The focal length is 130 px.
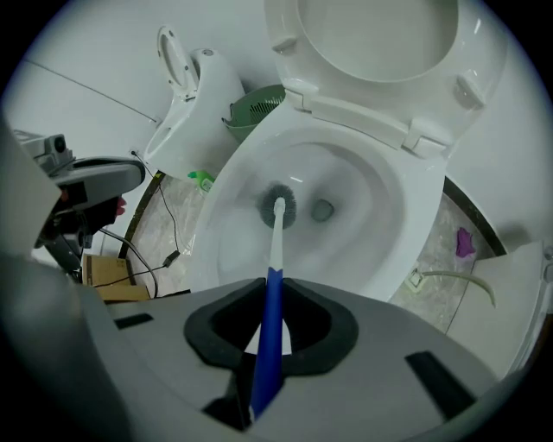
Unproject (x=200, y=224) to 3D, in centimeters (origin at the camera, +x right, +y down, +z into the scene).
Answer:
(-14.2, 1.5, 22.2)

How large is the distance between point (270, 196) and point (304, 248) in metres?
0.176

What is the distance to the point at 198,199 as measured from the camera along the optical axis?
31.89 inches

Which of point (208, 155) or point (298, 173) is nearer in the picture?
point (298, 173)

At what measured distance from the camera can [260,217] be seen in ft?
1.053

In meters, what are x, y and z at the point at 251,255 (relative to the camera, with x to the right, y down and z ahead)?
(-0.061, 0.094, 0.304)

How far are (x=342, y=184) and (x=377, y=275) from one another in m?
0.261

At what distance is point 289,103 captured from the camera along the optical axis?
25.4cm

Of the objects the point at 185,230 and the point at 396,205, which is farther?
the point at 185,230

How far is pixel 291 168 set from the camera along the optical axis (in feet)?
1.067

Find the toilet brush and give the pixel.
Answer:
[278, 205]

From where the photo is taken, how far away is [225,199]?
23.8cm

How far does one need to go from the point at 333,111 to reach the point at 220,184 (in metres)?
0.248

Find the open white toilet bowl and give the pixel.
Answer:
(415,251)

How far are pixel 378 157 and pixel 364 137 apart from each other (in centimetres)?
4.3

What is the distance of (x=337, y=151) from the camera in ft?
0.881

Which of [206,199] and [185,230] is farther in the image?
[185,230]

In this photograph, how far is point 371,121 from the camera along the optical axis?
0.510 feet

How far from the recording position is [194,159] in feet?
1.822
